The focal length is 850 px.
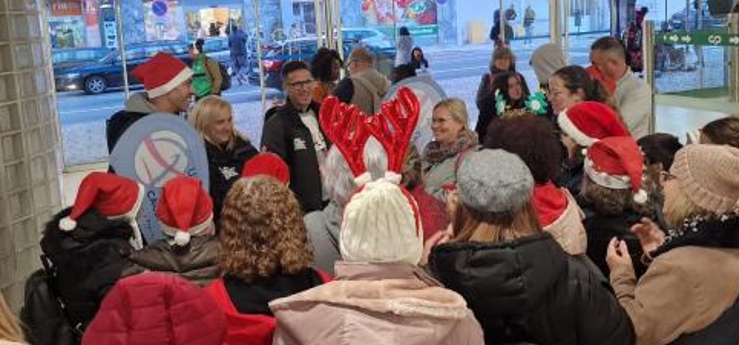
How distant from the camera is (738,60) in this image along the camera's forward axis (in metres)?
6.97

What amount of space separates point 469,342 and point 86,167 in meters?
9.64

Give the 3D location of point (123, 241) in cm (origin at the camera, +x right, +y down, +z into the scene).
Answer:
(-79, 22, 281)

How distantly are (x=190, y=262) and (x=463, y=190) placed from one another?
92cm

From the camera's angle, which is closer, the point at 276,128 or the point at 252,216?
the point at 252,216

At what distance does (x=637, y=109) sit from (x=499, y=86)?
44.7 inches

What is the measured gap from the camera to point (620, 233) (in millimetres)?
2623

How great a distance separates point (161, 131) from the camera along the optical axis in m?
3.41

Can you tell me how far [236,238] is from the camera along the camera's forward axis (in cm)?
222

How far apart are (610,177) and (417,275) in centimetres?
92

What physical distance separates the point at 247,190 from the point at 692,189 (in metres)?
1.17

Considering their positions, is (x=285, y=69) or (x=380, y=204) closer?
(x=380, y=204)

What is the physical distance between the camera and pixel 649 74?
24.7 ft

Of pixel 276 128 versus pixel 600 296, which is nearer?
pixel 600 296

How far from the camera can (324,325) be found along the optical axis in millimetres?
1848

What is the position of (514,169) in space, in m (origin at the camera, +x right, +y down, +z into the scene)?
(0.36, -0.01, 2.09)

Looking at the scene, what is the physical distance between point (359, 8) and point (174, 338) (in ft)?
31.6

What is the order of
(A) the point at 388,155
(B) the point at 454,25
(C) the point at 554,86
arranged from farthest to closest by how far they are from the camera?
(B) the point at 454,25 > (C) the point at 554,86 > (A) the point at 388,155

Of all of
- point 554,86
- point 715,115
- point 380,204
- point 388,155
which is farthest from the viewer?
point 715,115

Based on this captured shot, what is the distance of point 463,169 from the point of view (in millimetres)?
2108

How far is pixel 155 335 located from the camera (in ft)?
5.91

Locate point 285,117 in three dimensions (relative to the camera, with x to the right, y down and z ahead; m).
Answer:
(-0.44, -0.29, 4.47)

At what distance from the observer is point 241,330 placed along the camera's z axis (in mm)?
2125
